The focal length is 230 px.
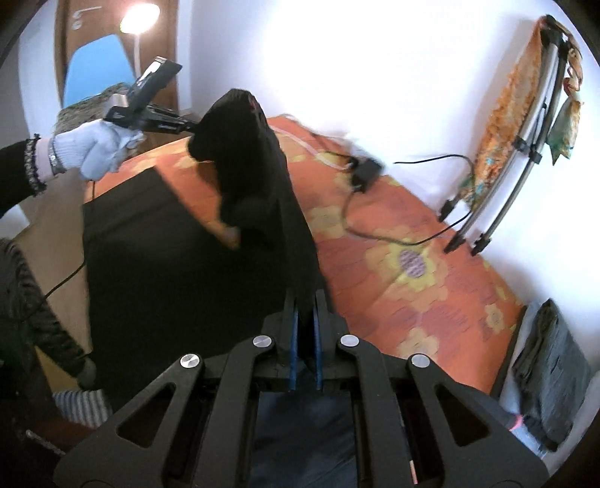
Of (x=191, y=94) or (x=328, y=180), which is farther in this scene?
(x=191, y=94)

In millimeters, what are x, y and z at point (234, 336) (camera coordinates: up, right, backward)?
(-109, -73, -230)

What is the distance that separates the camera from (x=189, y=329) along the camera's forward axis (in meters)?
0.226

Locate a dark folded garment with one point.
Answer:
[551, 368]

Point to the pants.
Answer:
(259, 180)

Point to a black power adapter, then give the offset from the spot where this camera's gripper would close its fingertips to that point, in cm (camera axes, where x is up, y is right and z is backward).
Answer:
[365, 171], offset (16.4, 12.4, -29.5)

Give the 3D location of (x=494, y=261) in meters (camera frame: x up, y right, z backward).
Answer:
(-0.050, 0.411, -0.363)

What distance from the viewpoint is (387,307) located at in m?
0.291

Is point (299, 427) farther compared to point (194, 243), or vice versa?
point (194, 243)

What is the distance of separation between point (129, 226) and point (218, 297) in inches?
8.58

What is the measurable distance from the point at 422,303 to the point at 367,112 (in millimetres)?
429

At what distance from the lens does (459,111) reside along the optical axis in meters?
0.309

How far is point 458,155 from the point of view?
0.352 metres

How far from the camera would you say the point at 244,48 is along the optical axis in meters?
0.685

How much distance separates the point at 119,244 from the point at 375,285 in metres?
0.399

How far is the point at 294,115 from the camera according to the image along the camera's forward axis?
0.665 meters

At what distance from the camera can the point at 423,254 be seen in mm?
363

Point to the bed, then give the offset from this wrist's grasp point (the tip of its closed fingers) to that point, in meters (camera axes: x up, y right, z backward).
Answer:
[394, 270], offset (-0.015, 0.141, -0.203)

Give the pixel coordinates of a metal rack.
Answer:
(521, 146)

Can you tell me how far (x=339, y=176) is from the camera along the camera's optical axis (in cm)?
47.4

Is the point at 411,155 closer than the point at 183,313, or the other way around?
the point at 183,313

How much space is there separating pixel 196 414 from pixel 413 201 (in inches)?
20.16
